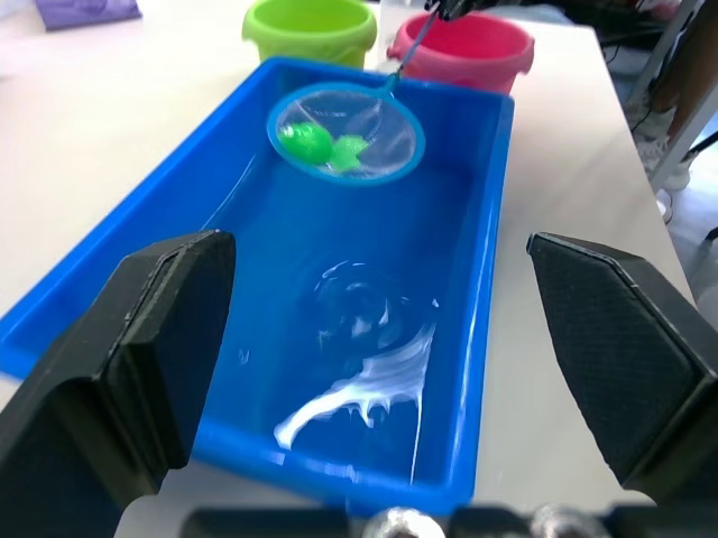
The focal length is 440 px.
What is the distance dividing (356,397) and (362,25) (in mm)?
289

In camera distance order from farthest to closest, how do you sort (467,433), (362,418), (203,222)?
1. (203,222)
2. (362,418)
3. (467,433)

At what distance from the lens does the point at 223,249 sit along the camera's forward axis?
9.0cm

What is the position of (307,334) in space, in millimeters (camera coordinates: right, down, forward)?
(-27, 35, 233)

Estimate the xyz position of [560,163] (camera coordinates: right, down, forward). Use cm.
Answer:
(18.4, -9.7, 39.3)

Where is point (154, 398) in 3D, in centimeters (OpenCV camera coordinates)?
(-2.9, 1.8, 6.0)

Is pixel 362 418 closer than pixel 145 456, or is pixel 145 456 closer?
pixel 145 456

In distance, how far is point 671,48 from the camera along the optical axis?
5.084 ft

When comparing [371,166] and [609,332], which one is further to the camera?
[371,166]

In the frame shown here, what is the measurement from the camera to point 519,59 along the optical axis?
32.9cm

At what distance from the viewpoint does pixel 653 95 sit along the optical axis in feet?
5.083

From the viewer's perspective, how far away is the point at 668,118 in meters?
1.509

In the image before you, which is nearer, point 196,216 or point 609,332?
point 609,332

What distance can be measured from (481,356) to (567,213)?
0.809ft

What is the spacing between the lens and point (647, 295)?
0.064 meters

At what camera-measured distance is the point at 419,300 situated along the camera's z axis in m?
0.246

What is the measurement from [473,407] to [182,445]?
87mm

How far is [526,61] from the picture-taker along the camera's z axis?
337mm

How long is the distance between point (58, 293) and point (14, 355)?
0.034 metres

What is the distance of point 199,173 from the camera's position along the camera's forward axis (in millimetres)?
257

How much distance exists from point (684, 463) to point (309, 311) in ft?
0.646

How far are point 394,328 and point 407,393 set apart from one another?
1.45 inches

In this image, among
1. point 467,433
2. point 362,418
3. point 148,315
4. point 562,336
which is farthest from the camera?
point 362,418
